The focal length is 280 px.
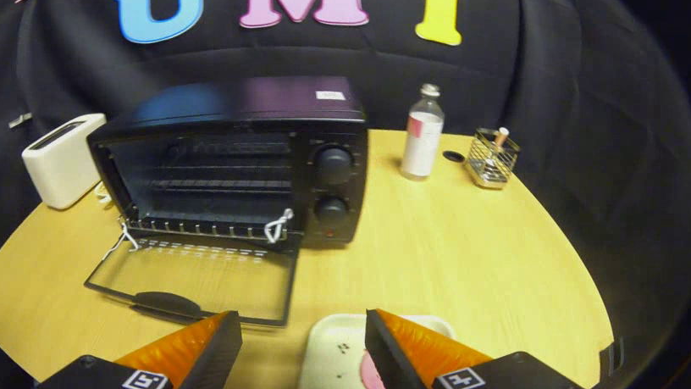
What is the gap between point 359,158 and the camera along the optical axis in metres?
0.273

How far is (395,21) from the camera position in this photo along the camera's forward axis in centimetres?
64.4

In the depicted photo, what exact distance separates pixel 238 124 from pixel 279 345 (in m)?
0.249

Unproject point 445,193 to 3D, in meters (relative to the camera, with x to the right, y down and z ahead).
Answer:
(0.181, -0.003, 0.478)

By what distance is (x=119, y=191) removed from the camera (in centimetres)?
27.3

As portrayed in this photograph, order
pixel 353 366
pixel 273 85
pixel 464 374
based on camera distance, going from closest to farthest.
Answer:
1. pixel 464 374
2. pixel 353 366
3. pixel 273 85

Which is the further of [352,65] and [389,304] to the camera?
[352,65]

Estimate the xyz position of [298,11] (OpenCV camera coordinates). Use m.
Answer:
(-0.101, -0.571, 0.588)

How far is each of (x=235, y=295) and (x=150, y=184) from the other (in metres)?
0.233

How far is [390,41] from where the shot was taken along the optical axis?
682 millimetres

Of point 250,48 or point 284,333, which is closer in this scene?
point 284,333

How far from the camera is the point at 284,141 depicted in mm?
257

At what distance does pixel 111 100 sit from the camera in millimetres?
594

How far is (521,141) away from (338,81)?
83.6 centimetres

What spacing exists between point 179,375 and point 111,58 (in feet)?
3.144

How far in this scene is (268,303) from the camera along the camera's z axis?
271mm

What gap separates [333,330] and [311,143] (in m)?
0.213

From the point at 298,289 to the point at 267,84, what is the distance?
0.317m

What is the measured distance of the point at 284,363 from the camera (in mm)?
211

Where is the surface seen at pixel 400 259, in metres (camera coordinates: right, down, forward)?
(0.072, 0.094, 0.340)

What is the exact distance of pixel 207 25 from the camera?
0.555 m

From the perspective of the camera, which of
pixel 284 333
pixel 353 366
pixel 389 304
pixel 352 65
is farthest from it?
pixel 352 65

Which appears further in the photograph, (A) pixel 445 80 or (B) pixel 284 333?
(A) pixel 445 80
